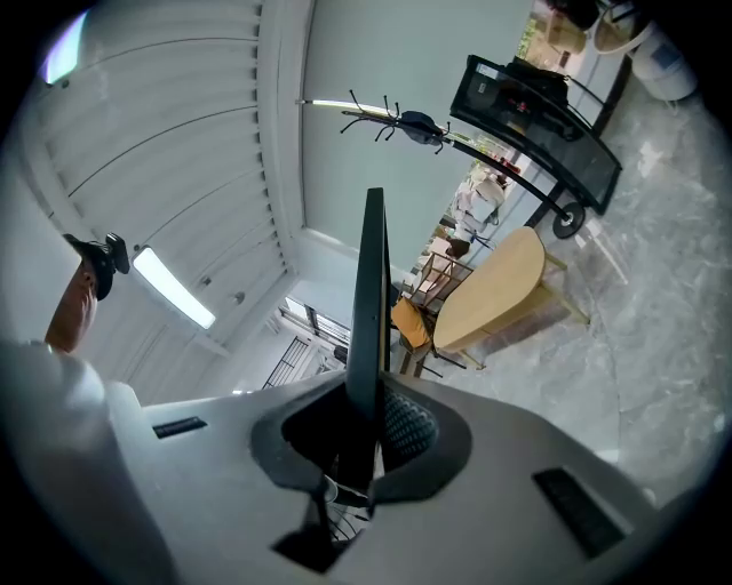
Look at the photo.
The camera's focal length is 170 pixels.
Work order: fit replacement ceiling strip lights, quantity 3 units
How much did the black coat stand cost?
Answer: The photo can't show what the coat stand cost, so I can't tell.
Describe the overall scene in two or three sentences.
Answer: A tilted fisheye view shows a bright indoor room with a white ribbed ceiling, strip lights and a shiny grey marbled floor. A pale wooden piece of furniture with a rounded end, a black stand with hooks and a dark-framed panel are on the right, while part of a person wearing dark headgear shows on the left. A grey gripper body fills the bottom, with a thin dark panel rising from its middle.
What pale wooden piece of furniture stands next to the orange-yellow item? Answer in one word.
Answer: Table
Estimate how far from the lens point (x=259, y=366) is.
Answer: Roughly 5.57 metres.
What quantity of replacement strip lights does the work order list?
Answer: The work order lists 3 units.
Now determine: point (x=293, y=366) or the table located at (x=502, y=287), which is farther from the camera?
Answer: Point (x=293, y=366).
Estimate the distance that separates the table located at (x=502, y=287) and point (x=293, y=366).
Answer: Roughly 6.70 metres.
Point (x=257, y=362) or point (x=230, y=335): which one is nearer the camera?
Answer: Point (x=230, y=335).
